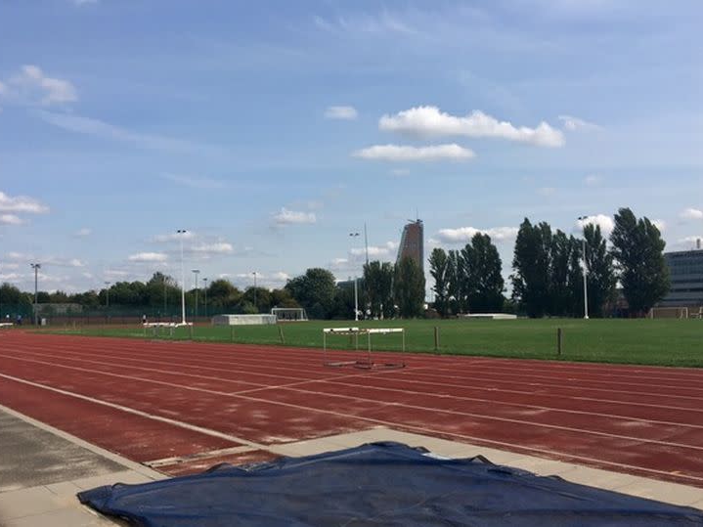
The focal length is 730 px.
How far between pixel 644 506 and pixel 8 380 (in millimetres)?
17593

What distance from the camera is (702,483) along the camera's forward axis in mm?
7055

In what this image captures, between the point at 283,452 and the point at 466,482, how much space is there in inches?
121

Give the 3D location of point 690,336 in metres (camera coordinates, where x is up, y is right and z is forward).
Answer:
(-3.38, 15.62, 34.17)

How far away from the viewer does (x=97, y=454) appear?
8.67m

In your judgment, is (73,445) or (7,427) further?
(7,427)

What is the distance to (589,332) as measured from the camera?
132ft

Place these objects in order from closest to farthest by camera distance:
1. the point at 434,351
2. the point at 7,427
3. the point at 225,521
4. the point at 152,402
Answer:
the point at 225,521, the point at 7,427, the point at 152,402, the point at 434,351

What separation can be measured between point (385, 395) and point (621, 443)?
19.2 ft

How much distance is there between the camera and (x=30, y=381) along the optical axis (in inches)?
734

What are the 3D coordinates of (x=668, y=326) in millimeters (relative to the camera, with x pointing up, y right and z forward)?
(-4163, 21031, 49258)

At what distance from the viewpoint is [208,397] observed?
14631 millimetres

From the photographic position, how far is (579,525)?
16.6 ft

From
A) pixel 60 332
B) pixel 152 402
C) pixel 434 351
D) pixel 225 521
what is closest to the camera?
pixel 225 521

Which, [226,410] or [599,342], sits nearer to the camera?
[226,410]

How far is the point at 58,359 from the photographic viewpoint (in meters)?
27.1

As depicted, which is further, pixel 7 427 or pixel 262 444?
pixel 7 427

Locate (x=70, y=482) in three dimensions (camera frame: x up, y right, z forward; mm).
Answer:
(-2142, -2743, 7128)

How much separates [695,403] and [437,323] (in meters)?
58.9

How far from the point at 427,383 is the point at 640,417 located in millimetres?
5648

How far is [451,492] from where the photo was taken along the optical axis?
5.92 m

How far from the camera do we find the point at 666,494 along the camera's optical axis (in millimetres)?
6370

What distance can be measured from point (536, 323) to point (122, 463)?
56.6 m
